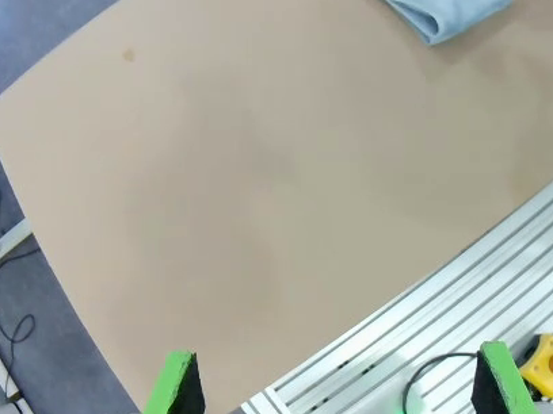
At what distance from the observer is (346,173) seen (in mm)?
635

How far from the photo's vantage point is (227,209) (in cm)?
64.3

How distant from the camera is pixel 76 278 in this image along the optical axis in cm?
64.9

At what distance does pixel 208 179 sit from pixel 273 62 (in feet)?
0.604

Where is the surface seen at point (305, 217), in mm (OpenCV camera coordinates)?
(37, 13, 632)

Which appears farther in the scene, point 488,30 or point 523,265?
point 523,265

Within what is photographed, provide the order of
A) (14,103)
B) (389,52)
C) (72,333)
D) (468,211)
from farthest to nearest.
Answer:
(72,333) → (14,103) → (389,52) → (468,211)

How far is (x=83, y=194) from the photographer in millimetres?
664

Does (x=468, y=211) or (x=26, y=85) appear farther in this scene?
(x=26, y=85)

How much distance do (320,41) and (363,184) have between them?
0.214m

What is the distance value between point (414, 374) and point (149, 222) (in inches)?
17.84

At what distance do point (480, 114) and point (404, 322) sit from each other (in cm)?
33.8

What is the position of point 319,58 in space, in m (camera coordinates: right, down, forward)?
(0.056, -0.206, 0.660)

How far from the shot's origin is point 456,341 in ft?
2.365

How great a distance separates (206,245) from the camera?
25.14 inches

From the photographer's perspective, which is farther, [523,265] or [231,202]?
[523,265]

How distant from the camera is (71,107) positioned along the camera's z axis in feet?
2.249

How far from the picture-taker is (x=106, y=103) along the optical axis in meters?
0.680

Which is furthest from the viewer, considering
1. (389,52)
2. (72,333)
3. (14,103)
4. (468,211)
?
(72,333)

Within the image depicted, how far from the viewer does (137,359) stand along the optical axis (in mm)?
625

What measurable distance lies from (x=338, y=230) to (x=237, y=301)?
0.518ft

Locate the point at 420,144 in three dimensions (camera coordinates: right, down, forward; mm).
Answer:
(191, -85, 632)

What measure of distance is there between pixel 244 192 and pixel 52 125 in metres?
0.318
